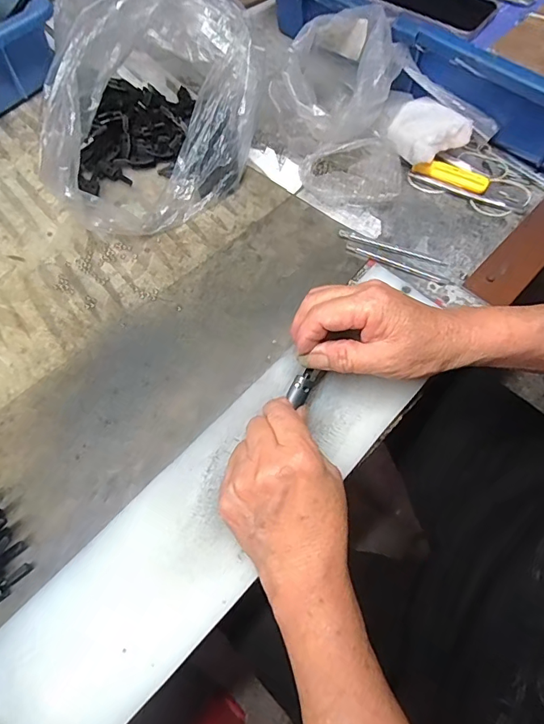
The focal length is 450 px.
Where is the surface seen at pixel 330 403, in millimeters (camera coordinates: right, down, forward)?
(42, 30, 332)

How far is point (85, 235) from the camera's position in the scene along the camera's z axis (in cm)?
40.9

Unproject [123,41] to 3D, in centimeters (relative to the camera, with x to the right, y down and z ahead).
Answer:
(-12.3, -26.4, 36.6)

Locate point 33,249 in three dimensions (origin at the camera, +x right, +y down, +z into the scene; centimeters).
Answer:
(-21.7, -10.3, 40.5)

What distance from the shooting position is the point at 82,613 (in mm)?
277

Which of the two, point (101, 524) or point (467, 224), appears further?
point (467, 224)

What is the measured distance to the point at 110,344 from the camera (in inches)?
14.40

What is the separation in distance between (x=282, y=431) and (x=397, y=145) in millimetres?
296

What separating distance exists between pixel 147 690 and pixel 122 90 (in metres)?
0.523

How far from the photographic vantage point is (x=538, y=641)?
21.7cm

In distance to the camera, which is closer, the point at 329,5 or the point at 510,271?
the point at 510,271

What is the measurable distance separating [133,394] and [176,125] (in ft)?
0.904

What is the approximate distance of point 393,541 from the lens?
89.7 cm

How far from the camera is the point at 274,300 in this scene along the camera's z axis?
0.379 meters

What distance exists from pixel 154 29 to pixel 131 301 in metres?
0.240

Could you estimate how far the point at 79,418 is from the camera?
1.115 feet

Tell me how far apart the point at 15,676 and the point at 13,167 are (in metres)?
0.433

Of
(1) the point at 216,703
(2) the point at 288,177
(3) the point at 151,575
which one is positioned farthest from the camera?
(1) the point at 216,703

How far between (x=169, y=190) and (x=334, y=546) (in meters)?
0.332

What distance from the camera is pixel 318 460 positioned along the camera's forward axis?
260mm

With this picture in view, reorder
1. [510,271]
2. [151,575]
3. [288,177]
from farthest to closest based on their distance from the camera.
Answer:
[288,177], [510,271], [151,575]

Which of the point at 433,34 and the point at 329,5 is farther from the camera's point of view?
the point at 329,5

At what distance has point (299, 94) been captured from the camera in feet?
1.265
